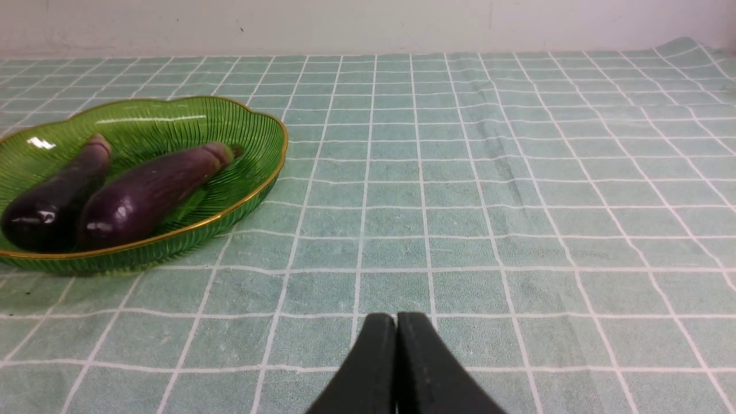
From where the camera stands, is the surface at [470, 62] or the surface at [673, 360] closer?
surface at [673, 360]
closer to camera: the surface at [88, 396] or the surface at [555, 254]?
surface at [88, 396]
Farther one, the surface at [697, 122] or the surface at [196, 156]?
surface at [697, 122]
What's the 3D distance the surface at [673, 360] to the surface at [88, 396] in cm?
31.4
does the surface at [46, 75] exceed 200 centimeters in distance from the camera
No
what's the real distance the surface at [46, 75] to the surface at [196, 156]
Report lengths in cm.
40.8
